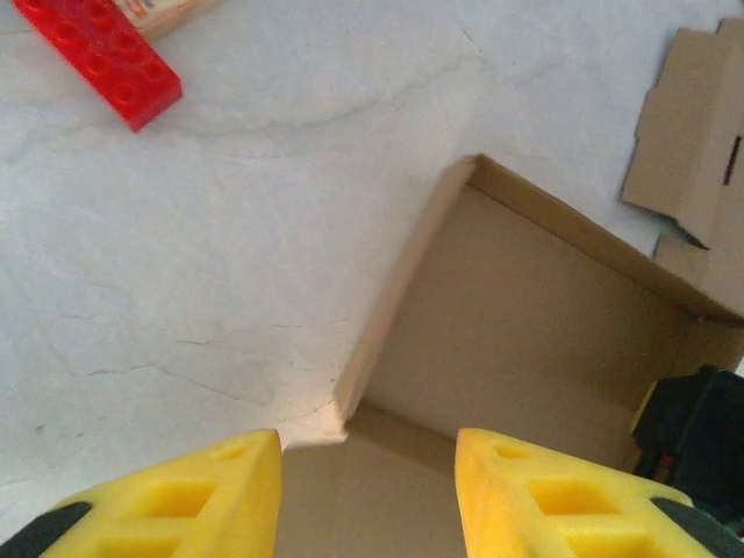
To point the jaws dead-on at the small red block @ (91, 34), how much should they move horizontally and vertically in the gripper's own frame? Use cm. Go 11.9 centimetres left and 8.2 centimetres up.
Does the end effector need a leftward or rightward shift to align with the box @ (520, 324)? Right!
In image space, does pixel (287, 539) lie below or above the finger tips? Pixel (287, 539) appears below the finger tips in the photo.
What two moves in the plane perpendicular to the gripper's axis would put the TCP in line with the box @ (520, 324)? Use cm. It's 9.5 centimetres right and 7.6 centimetres down in the gripper's frame.
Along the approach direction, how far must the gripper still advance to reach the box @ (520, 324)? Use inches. The box @ (520, 324) is 6.8 inches ahead.
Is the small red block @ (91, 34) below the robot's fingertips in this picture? No.
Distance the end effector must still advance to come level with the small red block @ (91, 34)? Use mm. Approx. 155 millimetres.
